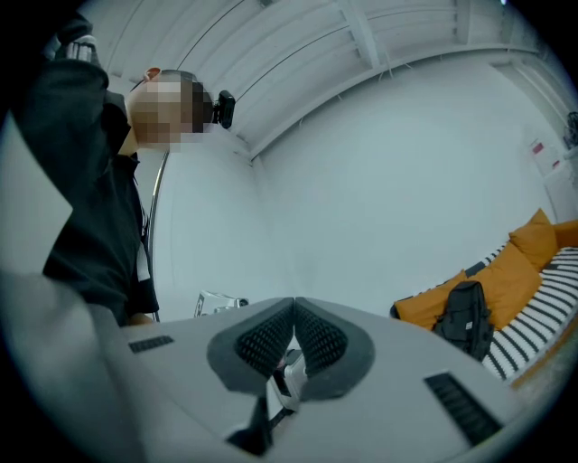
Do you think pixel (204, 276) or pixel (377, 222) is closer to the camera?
pixel (204, 276)
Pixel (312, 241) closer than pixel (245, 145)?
yes
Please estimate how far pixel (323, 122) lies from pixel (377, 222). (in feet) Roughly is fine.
4
